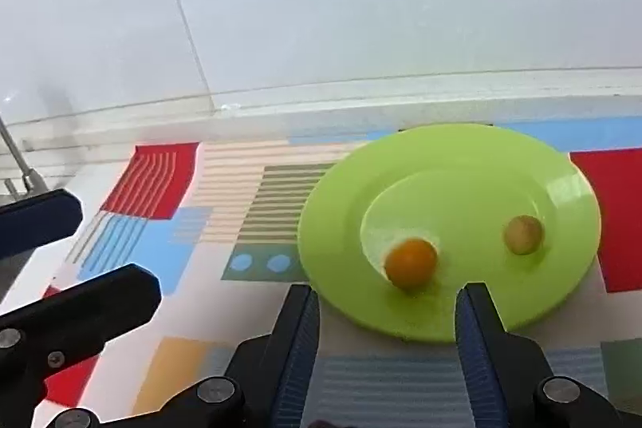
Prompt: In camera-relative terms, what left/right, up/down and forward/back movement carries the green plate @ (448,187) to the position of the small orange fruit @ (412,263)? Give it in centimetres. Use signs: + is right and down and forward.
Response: -3.3, 4.5, -8.1

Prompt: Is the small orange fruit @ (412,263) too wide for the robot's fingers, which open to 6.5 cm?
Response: No.

